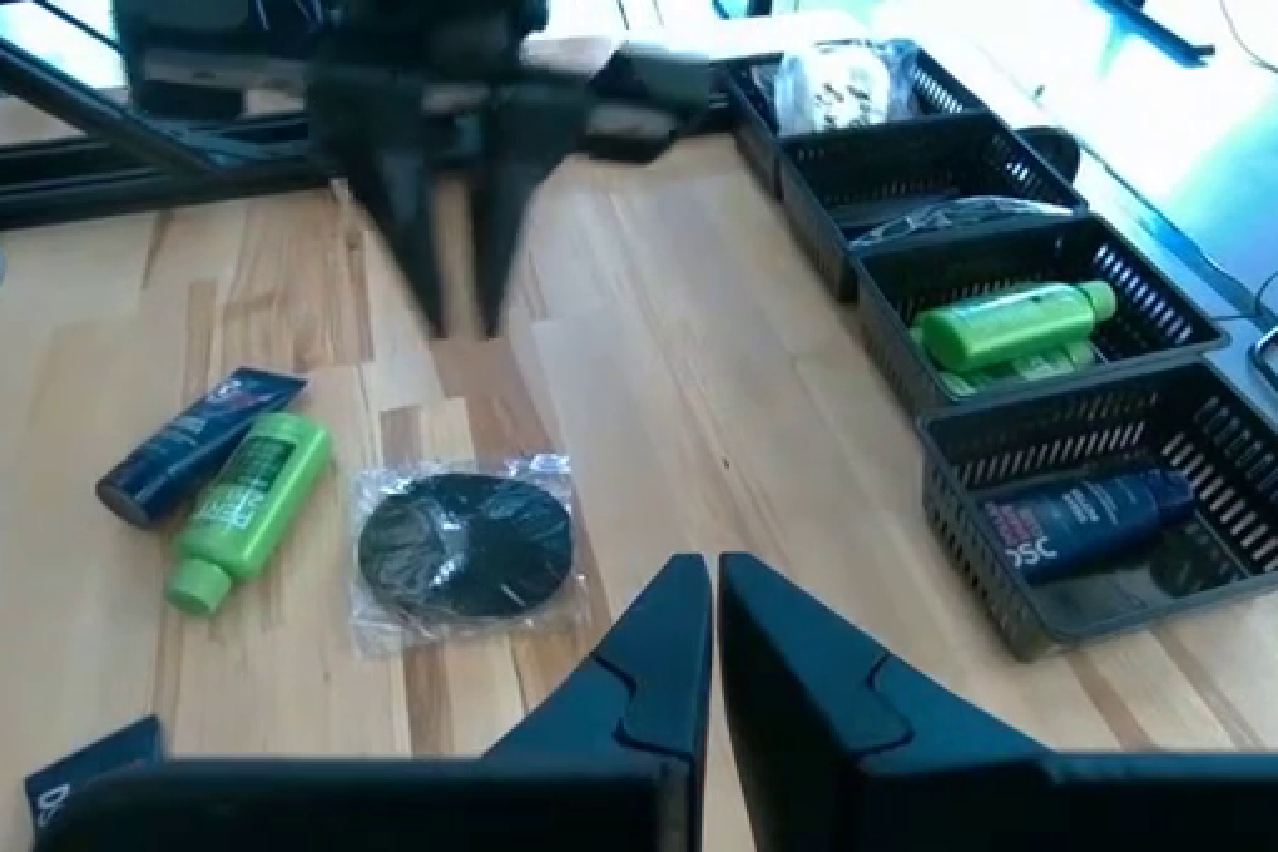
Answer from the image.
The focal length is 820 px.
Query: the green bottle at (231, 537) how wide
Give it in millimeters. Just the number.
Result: 40
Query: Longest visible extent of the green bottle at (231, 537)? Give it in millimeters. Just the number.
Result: 98
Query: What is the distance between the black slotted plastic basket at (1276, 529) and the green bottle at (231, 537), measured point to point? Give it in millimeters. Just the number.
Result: 451
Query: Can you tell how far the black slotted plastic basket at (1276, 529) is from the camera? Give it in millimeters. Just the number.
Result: 353
